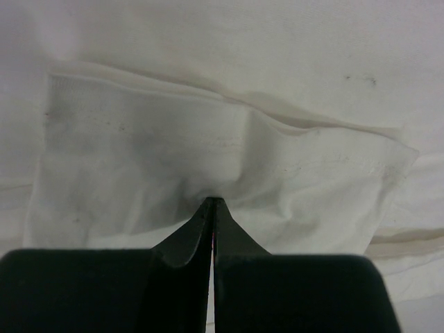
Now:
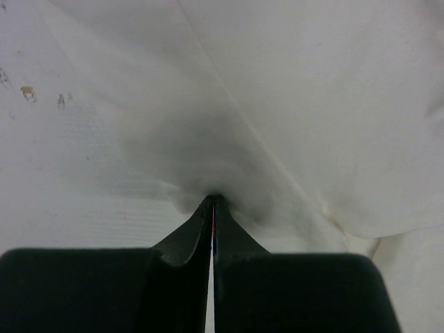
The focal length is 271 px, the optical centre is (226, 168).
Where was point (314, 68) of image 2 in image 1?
[309, 104]
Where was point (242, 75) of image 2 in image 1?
[250, 110]
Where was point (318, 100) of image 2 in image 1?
[310, 130]
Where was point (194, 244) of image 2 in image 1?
on the gripper
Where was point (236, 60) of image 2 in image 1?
[245, 97]
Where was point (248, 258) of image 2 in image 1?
on the gripper
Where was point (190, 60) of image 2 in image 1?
[204, 97]
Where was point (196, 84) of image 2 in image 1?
[208, 118]
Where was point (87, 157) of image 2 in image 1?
[91, 189]
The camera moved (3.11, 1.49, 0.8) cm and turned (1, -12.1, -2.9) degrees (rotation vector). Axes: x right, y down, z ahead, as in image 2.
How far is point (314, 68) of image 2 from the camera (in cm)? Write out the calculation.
Match in image 1: (309, 104)
Lens distortion: small
With the camera's turn undone = (309, 104) rotated by (-1, 12.1, 2.9) degrees = (380, 109)
Parallax in x = 380 − 314 = 66 px
Pixels from centre = 380 − 226 = 154 px
Depth = (focal length × move right − pixels from centre × move ahead) / parallax = (271 × 3.11 − 154 × 0.8) / 66 = (842.81 − 123.2) / 66 = 719.61 / 66 = 10.9 cm
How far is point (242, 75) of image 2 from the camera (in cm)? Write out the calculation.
Match in image 1: (250, 110)
Lens distortion: small
With the camera's turn undone = (250, 110) rotated by (-1, 12.1, 2.9) degrees = (312, 115)
Parallax in x = 312 − 242 = 70 px
Pixels from centre = 312 − 226 = 86 px
Depth = (focal length × move right − pixels from centre × move ahead) / parallax = (271 × 3.11 − 86 × 0.8) / 70 = (842.81 − 68.8) / 70 = 774.01 / 70 = 11.1 cm
